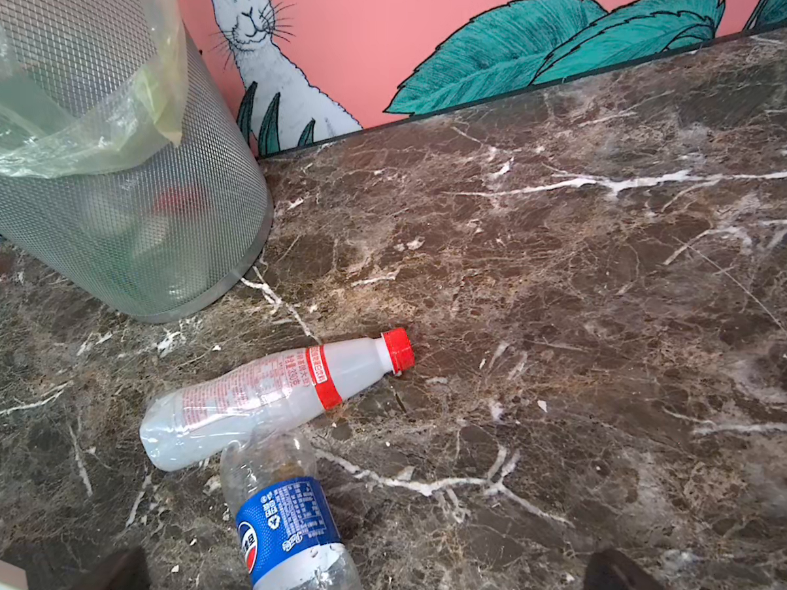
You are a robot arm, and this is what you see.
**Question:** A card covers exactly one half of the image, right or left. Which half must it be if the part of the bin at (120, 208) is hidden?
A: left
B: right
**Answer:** A

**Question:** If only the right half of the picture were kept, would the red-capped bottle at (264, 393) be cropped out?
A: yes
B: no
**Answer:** A

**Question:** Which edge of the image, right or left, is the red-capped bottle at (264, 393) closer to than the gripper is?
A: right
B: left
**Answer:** B

